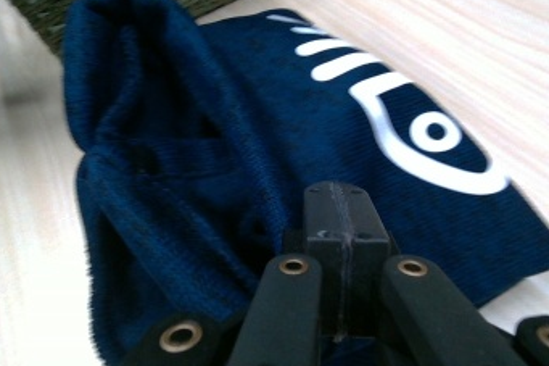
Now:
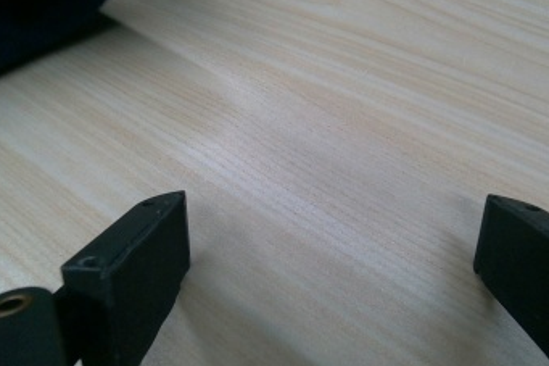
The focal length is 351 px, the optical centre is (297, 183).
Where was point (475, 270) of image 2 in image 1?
out of view
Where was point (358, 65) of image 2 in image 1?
out of view
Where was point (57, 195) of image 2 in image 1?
out of view
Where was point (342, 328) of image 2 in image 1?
out of view
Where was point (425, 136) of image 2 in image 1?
out of view
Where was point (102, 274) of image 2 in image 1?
on the gripper
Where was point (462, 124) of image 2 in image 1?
out of view
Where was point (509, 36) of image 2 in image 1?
out of view
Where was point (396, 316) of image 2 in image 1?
out of view
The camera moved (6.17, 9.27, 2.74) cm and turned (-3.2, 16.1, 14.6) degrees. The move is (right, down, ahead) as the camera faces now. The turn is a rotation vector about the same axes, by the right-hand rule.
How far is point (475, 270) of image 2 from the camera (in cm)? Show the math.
In image 1: out of view, so can't triangulate
Depth ~ 10.0 cm
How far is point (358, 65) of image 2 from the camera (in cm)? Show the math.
In image 1: out of view, so can't triangulate
Depth ~ 14.0 cm
